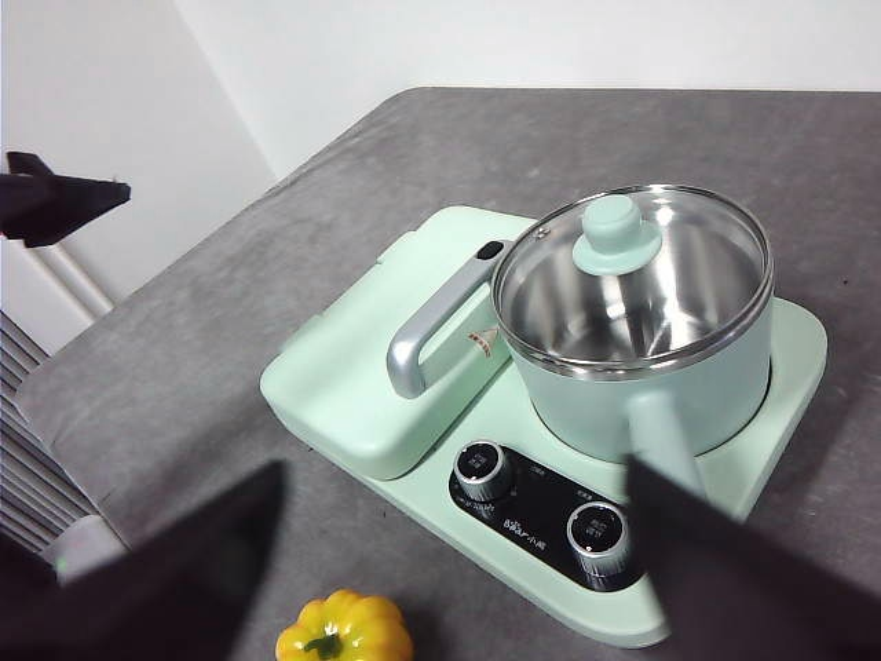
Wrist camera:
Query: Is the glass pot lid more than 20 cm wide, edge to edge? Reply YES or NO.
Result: NO
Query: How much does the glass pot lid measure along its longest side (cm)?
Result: 14.9 cm
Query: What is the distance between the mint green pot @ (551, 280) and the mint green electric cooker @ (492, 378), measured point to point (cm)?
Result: 10.3 cm
